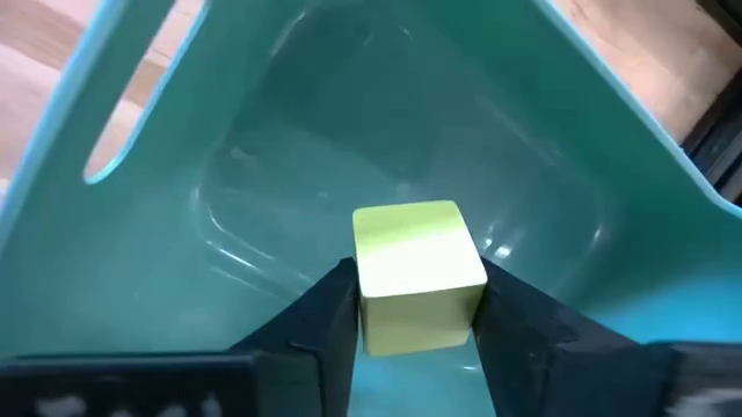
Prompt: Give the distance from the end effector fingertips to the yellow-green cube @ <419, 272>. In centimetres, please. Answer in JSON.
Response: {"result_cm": 2.6}

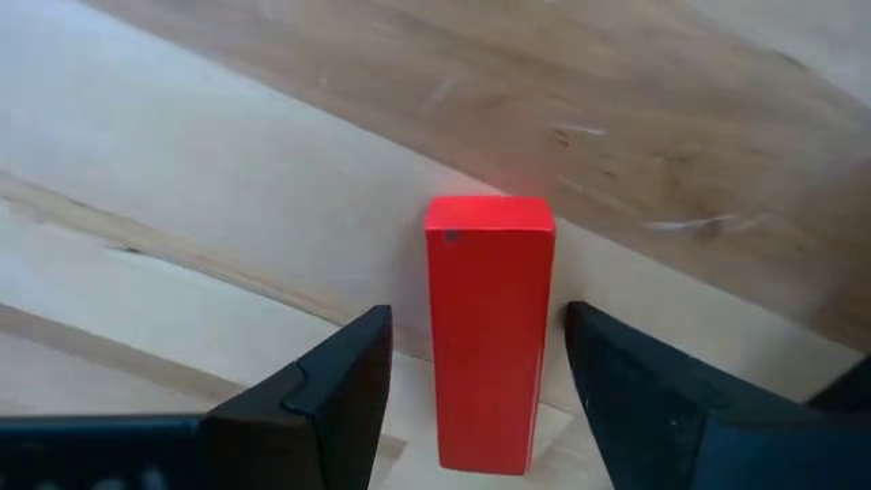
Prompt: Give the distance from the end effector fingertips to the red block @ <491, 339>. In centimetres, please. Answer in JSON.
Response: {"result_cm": 1.8}

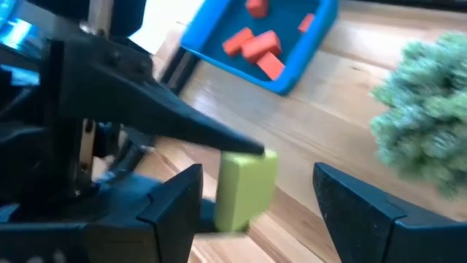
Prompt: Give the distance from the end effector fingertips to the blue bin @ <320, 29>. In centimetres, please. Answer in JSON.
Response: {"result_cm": 33.0}

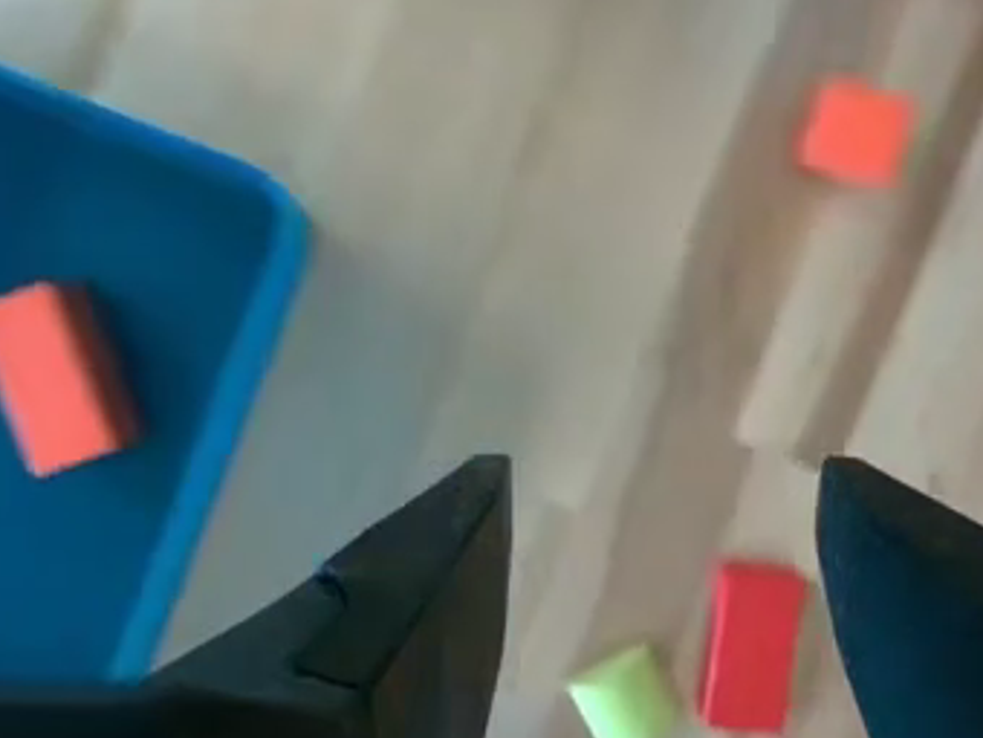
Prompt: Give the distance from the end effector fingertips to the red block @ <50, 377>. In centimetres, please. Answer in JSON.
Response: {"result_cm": 28.1}

